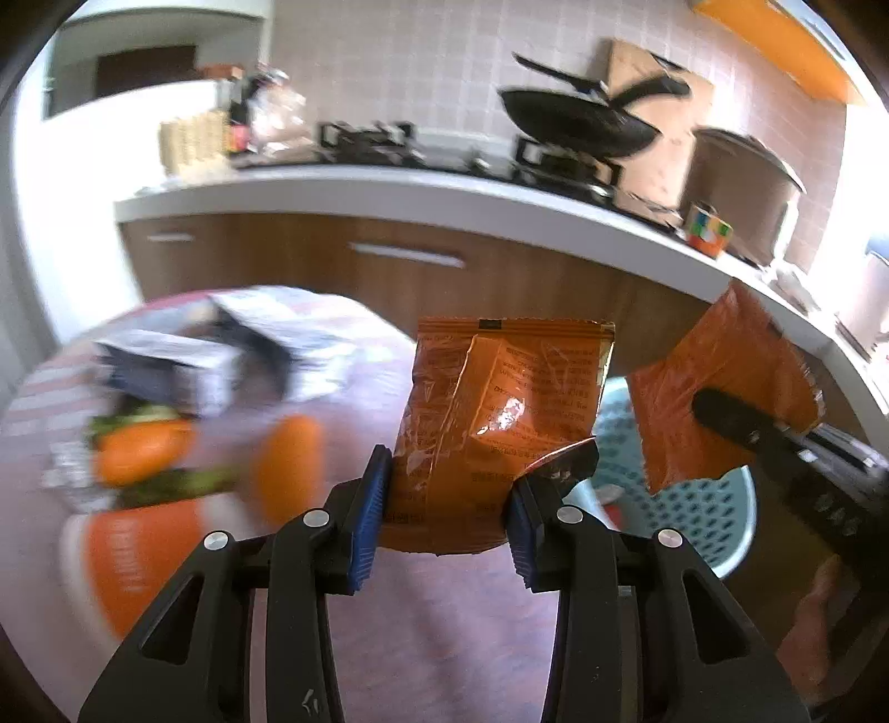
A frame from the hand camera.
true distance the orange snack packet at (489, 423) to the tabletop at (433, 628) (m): 0.124
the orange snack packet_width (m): 0.054
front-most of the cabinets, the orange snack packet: orange snack packet
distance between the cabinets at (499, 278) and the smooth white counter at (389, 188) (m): 0.176
